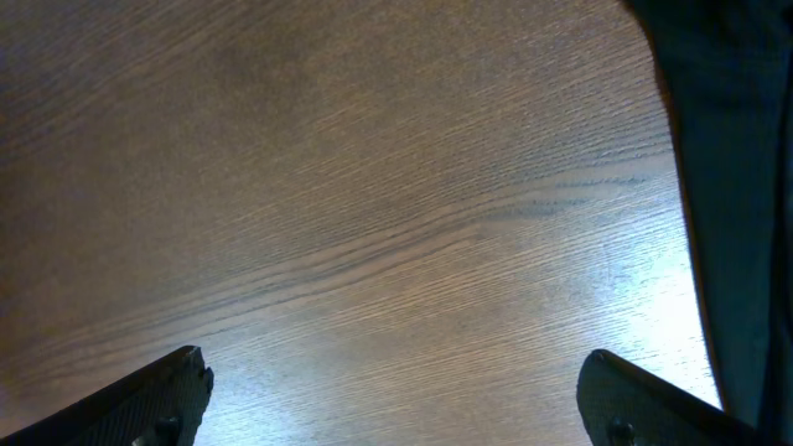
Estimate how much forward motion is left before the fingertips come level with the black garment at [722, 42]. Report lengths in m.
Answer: Roughly 0.145 m ahead of the tips.
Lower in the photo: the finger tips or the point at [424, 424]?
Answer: In the photo, the point at [424, 424] appears lower than the finger tips.
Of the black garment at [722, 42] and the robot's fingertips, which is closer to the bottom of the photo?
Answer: The robot's fingertips are closer to the bottom edge than the black garment at [722, 42].
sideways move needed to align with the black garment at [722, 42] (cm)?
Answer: Just about 16.2 cm to the right.
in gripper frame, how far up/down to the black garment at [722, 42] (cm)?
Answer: Move 7.0 cm up.
